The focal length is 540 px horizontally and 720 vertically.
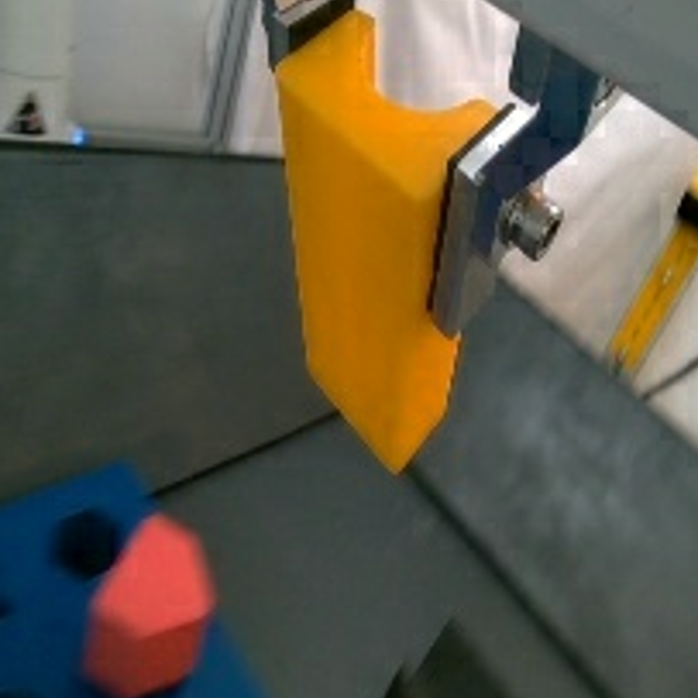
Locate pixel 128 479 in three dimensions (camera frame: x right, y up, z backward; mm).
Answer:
(-154, -69, -377)

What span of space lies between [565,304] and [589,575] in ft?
0.876

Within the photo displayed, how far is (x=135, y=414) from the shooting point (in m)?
0.425

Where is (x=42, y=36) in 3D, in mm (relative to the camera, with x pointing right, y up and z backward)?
(-286, 220, -493)

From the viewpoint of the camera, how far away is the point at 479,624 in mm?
489

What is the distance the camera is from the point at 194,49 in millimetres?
1008

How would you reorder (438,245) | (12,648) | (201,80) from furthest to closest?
(201,80)
(12,648)
(438,245)

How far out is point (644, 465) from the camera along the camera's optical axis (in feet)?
1.774

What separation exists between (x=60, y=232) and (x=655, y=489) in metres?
0.560

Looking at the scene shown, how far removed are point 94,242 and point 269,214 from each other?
180 millimetres

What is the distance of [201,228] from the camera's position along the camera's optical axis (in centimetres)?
48.0

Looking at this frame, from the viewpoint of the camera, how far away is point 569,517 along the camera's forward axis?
538 millimetres

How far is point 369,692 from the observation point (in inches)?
15.87

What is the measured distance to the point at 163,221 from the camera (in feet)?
1.489

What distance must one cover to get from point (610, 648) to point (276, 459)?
1.099 ft

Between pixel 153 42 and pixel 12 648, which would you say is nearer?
pixel 12 648

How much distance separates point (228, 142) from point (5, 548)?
835 millimetres

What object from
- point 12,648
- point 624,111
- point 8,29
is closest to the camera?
point 12,648

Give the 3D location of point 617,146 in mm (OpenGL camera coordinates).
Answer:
(308, 175, -611)

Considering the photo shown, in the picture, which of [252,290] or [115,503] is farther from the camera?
[252,290]

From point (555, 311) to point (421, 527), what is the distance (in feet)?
0.969

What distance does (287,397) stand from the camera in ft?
1.786

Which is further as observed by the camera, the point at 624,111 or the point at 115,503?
the point at 624,111
